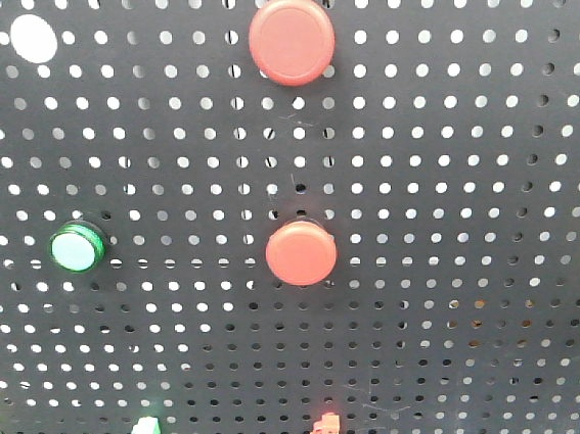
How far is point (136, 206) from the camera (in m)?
0.285
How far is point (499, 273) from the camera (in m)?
0.309
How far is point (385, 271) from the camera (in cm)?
30.5
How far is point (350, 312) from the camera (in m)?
0.319
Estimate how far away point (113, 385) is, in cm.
34.4
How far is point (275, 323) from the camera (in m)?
0.321
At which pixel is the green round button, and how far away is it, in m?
(72, 247), 0.283 m
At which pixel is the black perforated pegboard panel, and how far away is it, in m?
(480, 174), 0.280 m
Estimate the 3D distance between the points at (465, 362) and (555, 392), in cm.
7.0
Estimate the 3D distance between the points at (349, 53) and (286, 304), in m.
0.152
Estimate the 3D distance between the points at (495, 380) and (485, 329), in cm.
4.6
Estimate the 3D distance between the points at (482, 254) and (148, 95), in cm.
20.7
